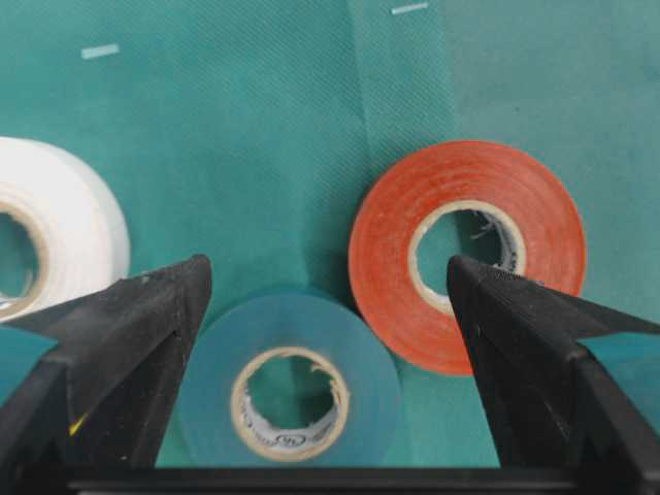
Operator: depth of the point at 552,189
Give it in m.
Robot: 0.207
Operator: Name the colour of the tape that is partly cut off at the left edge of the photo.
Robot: The tape at the left edge is white.
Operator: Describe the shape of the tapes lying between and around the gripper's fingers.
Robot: Round, like rings
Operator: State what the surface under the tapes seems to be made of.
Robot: The surface seems to be made of woven fabric.
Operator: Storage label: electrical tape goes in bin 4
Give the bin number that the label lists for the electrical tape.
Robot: Bin 4
